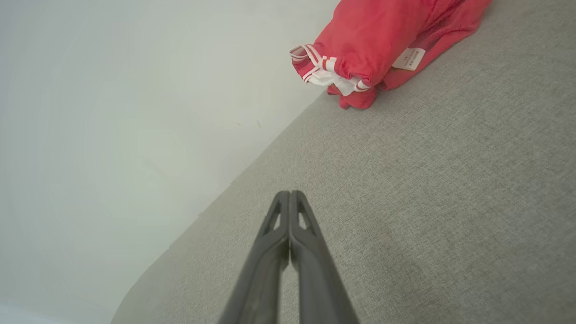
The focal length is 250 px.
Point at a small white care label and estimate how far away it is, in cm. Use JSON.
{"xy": [410, 58], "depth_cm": 22.8}
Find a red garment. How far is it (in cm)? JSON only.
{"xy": [387, 20], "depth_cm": 19.9}
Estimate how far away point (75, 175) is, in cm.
58.3
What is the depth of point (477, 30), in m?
0.208
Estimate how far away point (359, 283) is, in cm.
16.0
